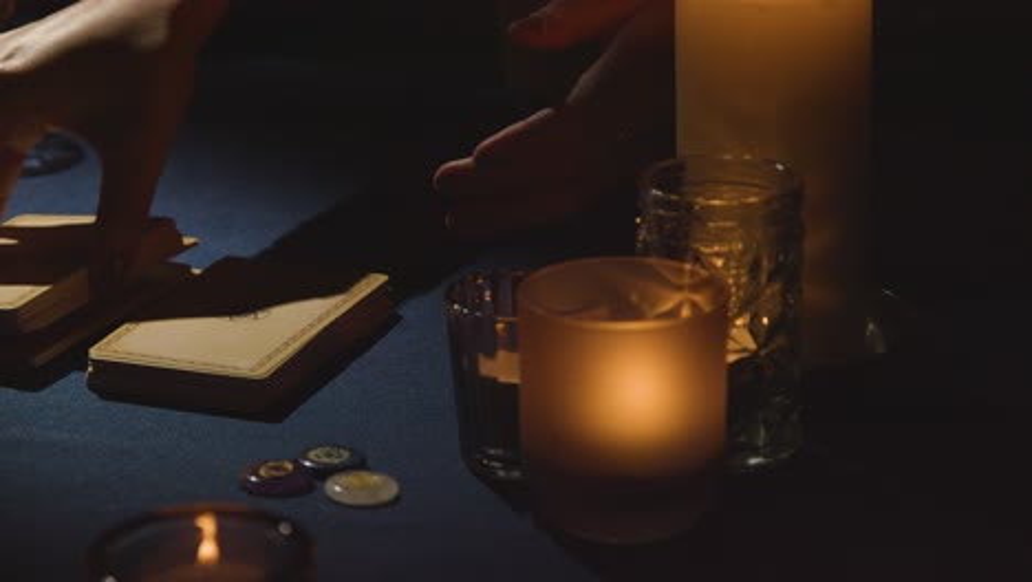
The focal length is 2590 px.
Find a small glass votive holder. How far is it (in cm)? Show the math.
Pixel: (755, 276)
Edge pixels: (708, 155), (786, 459)
Apparent size = √((786 − 708)² + (459 − 155)²) = 314 px
Real size ≈ 10.2 cm
Depth = focal length × real size / apparent size = 2590 × 10.2 / 314 = 84.1 cm
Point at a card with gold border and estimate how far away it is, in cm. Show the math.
Pixel: (241, 338)
Edge pixels: (89, 378), (391, 300)
Apparent size = √((391 − 89)² + (378 − 300)²) = 312 px
Real size ≈ 11.1 cm
Depth = focal length × real size / apparent size = 2590 × 11.1 / 312 = 92.1 cm
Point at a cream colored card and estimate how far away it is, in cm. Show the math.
Pixel: (237, 322)
Edge pixels: (91, 356), (384, 287)
Apparent size = √((384 − 91)² + (356 − 287)²) = 301 px
Real size ≈ 10.8 cm
Depth = focal length × real size / apparent size = 2590 × 10.8 / 301 = 92.9 cm
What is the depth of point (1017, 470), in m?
0.827
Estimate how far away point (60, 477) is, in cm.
84.1
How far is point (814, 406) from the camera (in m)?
0.874
